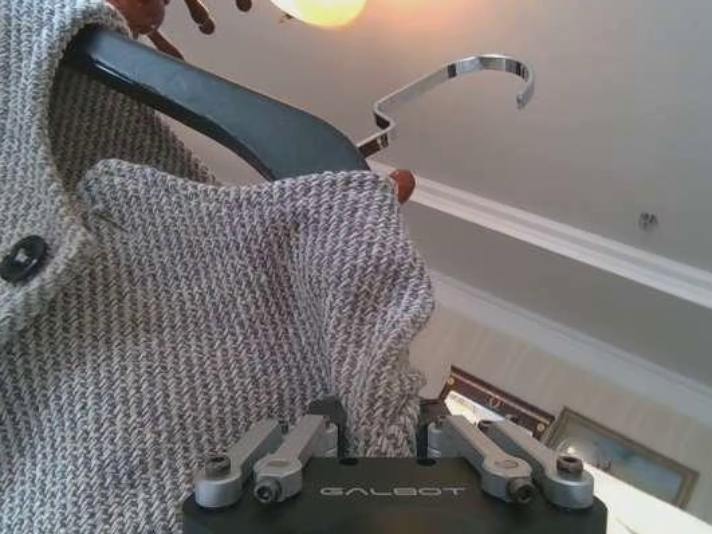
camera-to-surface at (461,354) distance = 3.80 m
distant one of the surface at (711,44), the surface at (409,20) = the surface at (409,20)
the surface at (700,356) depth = 2.97 m
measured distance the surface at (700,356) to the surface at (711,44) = 1.95 m
